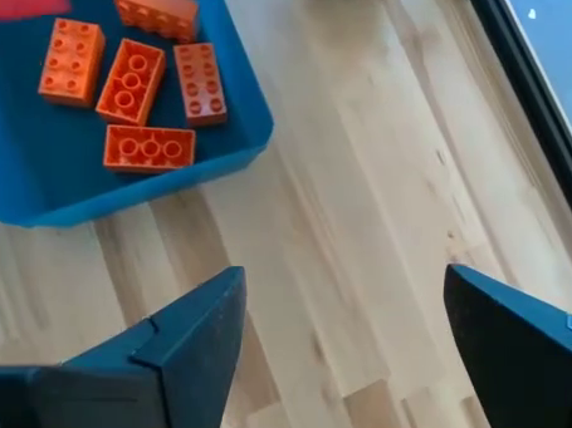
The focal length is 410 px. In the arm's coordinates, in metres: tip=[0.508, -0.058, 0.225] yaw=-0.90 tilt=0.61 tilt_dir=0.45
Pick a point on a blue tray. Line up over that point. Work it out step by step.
Blue tray: at (33, 139)
Where the gripper would land: (282, 300)
Offset right in the picture ≈ -0.199 m
Offset up in the picture ≈ 0.122 m
Picture right, in the arm's axes = (cos(yaw), sin(yaw)) = (cos(-0.90), sin(-0.90)) = (0.622, -0.783)
Picture up, in the arm's axes = (-sin(yaw), cos(yaw)) = (0.783, 0.622)
Move = offset right × picture right + offset up × picture up = -0.199 × (0.622, -0.783) + 0.122 × (0.783, 0.622) = (-0.028, 0.232) m
Target = tip + move = (0.508, -0.058) + (-0.028, 0.232) = (0.480, 0.174) m
Distance to move = √((-0.028)² + 0.232²) = 0.234 m
Already lined up (within 0.02 m)? 0.234 ≥ 0.02, so no
